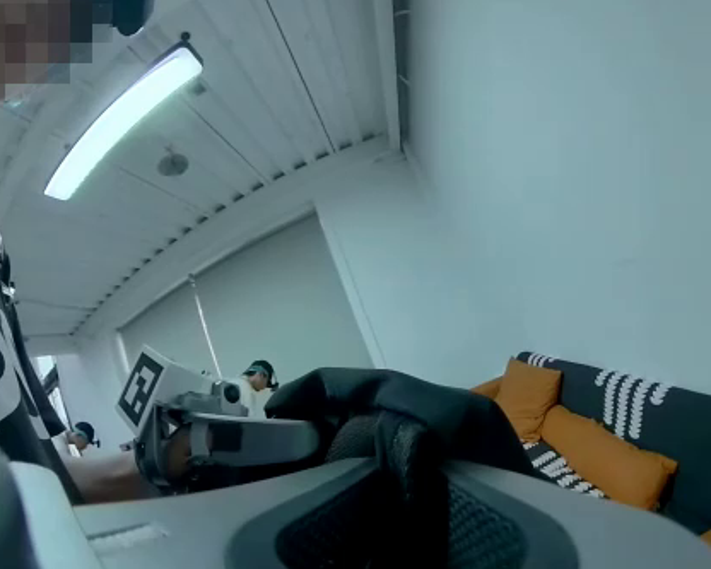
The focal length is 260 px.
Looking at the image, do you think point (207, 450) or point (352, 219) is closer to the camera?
point (207, 450)

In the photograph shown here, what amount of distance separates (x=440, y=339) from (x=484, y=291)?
0.635 metres

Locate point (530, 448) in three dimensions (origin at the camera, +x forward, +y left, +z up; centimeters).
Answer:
(76.3, -70.4, -65.9)

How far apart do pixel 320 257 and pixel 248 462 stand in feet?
8.380

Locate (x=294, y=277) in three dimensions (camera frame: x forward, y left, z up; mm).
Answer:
(2678, 611, 75)

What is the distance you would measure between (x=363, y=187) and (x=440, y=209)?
780mm

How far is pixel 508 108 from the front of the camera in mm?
828

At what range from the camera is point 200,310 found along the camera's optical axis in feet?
9.509

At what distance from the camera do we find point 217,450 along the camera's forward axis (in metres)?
0.134

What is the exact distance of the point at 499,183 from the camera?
1.098 m

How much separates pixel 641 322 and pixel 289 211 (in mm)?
2726

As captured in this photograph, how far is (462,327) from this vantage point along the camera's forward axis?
2070 mm

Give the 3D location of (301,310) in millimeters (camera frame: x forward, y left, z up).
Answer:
(2614, 539, -246)

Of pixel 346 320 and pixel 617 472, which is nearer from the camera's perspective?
pixel 617 472

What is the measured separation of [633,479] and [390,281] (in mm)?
2067

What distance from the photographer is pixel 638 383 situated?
0.442 metres

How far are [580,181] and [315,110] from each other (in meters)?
1.998

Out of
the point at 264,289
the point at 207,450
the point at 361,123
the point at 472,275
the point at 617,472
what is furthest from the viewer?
the point at 264,289

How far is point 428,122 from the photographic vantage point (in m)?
1.702

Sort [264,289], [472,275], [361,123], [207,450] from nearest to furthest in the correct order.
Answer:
[207,450] → [472,275] → [361,123] → [264,289]

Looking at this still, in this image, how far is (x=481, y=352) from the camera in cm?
198.9

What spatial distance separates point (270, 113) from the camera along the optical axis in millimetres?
1873

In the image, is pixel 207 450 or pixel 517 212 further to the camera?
pixel 517 212
